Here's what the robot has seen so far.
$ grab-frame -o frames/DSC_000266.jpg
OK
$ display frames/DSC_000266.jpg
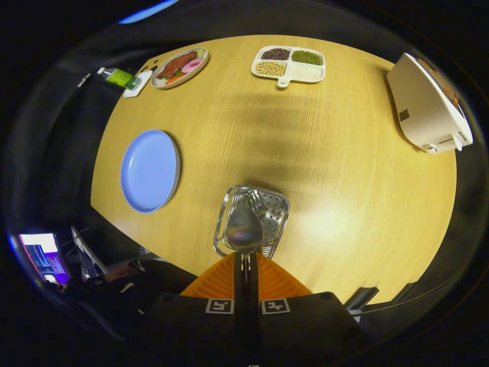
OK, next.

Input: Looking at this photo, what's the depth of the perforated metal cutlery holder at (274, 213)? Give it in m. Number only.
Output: 0.257
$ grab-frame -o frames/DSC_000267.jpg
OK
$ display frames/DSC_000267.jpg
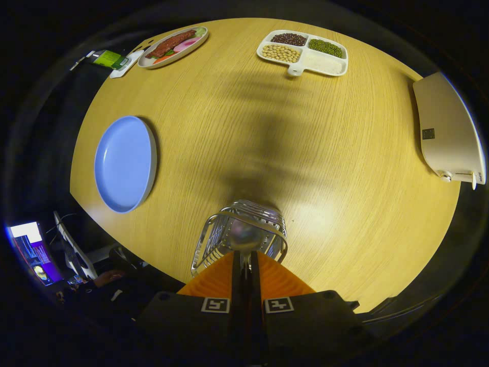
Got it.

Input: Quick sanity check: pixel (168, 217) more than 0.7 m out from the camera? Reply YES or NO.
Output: NO
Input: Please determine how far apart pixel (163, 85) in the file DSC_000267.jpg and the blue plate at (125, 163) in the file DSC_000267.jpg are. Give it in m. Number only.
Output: 0.201
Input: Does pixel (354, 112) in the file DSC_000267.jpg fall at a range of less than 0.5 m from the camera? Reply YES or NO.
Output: YES
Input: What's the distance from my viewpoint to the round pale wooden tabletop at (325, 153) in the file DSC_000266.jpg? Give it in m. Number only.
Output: 0.252
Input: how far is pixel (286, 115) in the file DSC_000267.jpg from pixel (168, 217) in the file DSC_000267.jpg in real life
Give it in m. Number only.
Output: 0.270
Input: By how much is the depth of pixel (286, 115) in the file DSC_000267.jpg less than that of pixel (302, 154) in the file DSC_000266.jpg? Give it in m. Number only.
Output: 0.050
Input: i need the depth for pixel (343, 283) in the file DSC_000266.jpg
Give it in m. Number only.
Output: 0.226
